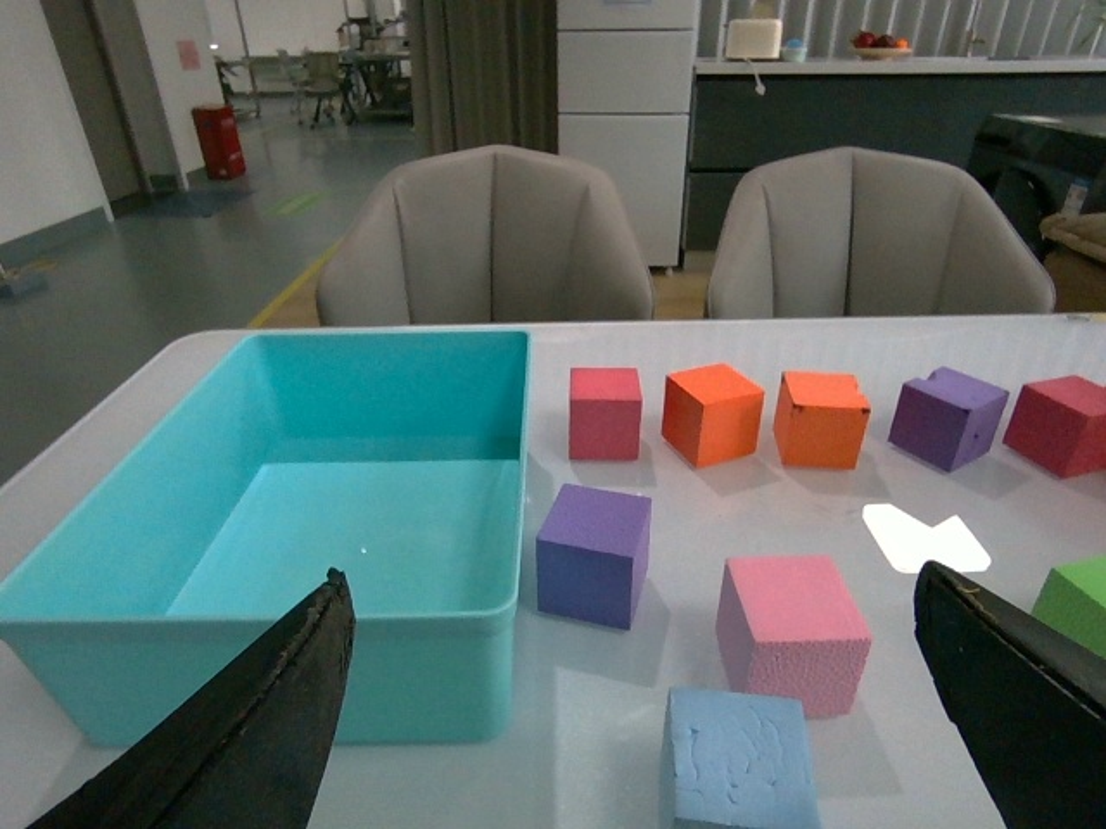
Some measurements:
Query: Scanning this image right to left, as in Arabic, would you reach the purple cube located at (x=951, y=413) after or before the centre? Answer in JSON.
Result: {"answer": "before"}
Query: If a cord tied at the lens exactly reached the blue block located at (x=735, y=764), would it be too short for the purple cube located at (x=951, y=413)? Answer in JSON.
Result: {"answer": "yes"}
Query: The blue block located at (x=735, y=764) should sit in the middle of the final image. Adding canvas is not allowed, only trimming: which side, left or right? Answer in JSON.
Result: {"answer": "left"}
Query: Switching this landscape shot to portrait by rotating it 90 degrees to the right, is the blue block located at (x=735, y=764) below or above the purple cube located at (x=951, y=413)? Answer in JSON.
Result: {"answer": "above"}
